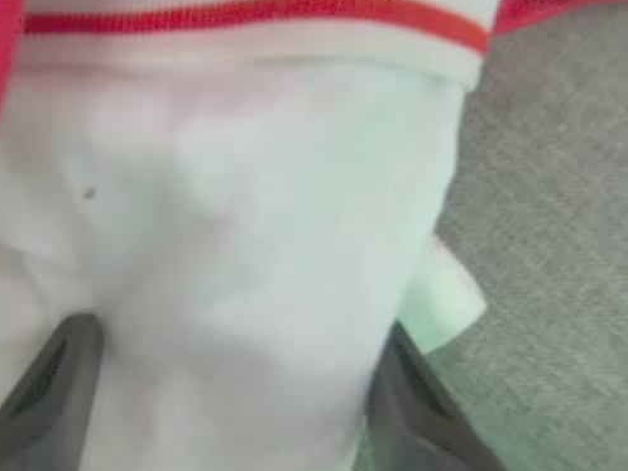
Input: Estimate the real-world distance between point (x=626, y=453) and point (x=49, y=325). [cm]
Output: Roughly 10.1 centimeters in a straight line.
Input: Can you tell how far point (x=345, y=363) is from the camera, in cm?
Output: 9.0 centimeters or so.
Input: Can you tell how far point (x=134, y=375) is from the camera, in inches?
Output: 3.7 inches, roughly.
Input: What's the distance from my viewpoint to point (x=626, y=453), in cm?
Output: About 11.8 centimeters from the camera.
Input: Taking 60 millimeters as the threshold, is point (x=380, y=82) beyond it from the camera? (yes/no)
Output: yes
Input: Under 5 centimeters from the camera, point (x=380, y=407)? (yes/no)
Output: no
